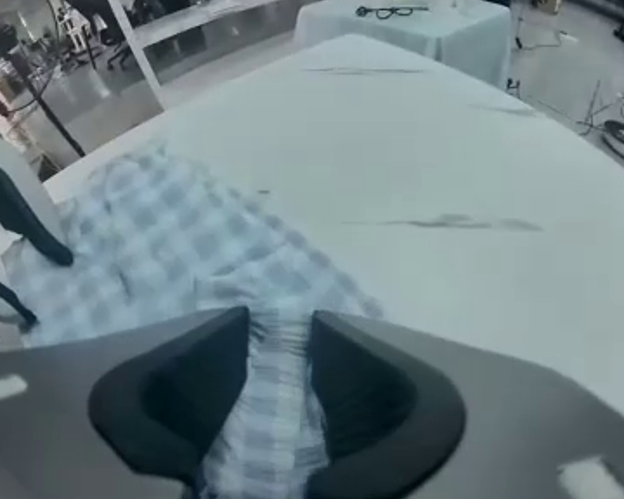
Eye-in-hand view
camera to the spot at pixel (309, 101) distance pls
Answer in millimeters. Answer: Approx. 248 mm
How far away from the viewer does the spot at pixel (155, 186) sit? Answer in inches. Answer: Approx. 7.0 in
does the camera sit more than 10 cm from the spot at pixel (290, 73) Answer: Yes
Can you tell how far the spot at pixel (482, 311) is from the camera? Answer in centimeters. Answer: Approx. 13.9 cm
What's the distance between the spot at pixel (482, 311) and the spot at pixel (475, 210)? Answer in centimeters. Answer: Approx. 6.9 cm
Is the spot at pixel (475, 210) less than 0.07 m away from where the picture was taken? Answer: No
